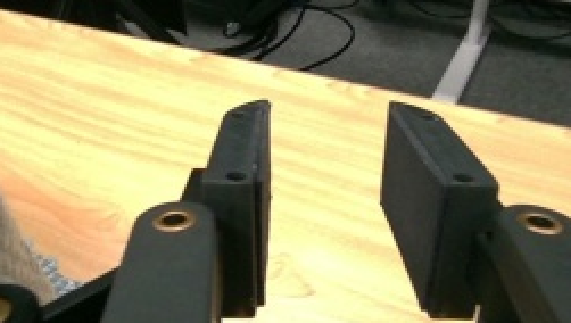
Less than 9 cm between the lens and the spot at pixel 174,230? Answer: yes
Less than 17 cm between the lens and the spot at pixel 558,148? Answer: no
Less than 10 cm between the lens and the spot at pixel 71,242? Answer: no
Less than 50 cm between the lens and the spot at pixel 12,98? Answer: yes
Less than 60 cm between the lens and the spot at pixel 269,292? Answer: yes
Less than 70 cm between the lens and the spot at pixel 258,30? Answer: no
